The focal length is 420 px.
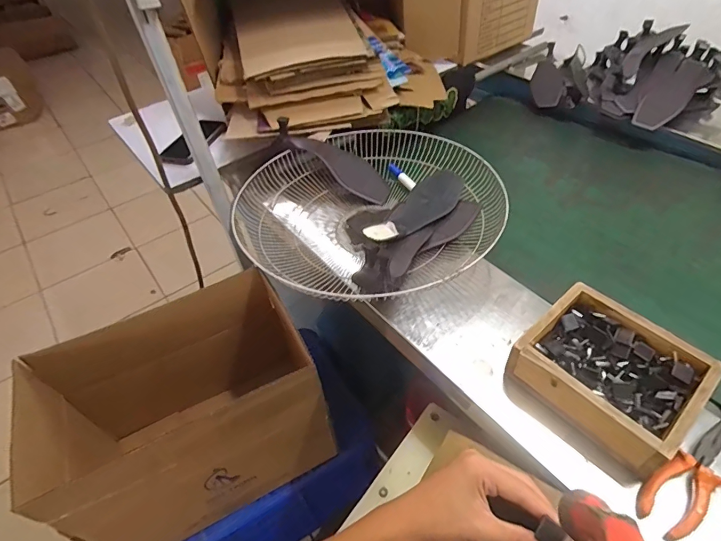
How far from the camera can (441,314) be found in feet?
1.97

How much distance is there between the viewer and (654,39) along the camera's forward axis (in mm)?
932

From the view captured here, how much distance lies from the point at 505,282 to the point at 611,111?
0.57m

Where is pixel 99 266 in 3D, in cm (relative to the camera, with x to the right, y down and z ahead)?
(-112.6, -1.8, 189.8)

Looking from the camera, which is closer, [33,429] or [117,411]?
[33,429]

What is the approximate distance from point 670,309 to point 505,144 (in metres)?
0.53

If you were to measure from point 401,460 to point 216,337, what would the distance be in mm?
552

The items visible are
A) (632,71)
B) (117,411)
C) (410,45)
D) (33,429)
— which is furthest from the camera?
(410,45)

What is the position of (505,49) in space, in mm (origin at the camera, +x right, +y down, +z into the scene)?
(417, -633, 1198)

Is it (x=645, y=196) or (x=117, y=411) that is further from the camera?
(x=117, y=411)

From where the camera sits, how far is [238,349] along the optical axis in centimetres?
103.1

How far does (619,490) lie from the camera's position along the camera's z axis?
0.44 m

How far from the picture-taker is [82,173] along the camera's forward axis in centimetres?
232.0

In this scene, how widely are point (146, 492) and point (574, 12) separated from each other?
2212mm

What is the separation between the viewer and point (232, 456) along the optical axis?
77.5 centimetres

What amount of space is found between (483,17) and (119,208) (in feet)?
6.07

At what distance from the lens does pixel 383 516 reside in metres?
0.37

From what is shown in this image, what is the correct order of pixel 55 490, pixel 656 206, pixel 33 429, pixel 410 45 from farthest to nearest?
pixel 410 45
pixel 656 206
pixel 33 429
pixel 55 490

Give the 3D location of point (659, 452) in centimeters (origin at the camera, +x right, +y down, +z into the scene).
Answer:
(29.4, 17.8, 40.2)

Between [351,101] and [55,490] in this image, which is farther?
[351,101]

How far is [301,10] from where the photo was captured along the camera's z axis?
3.311 ft

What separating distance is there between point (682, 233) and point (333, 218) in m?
0.61

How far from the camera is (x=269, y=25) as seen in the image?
3.168ft
